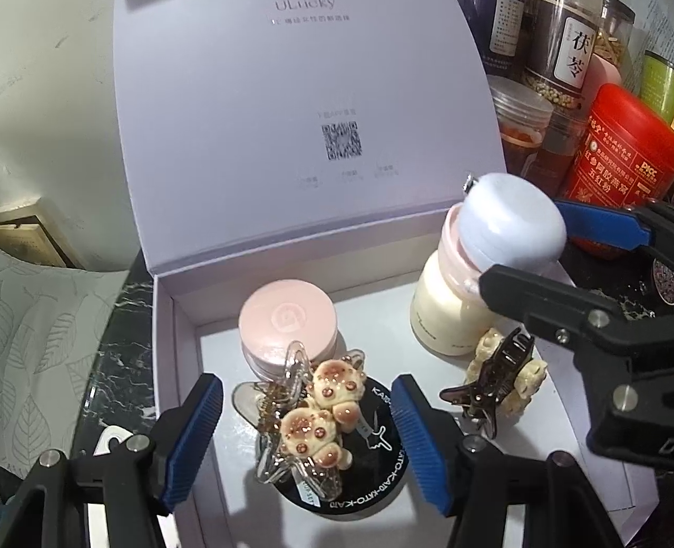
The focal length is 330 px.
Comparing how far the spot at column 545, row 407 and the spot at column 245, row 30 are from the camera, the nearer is the spot at column 245, row 30.
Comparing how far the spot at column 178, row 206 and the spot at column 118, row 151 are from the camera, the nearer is the spot at column 178, row 206.
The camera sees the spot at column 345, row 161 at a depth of 0.16 m.
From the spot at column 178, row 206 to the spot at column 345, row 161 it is 0.09 m.
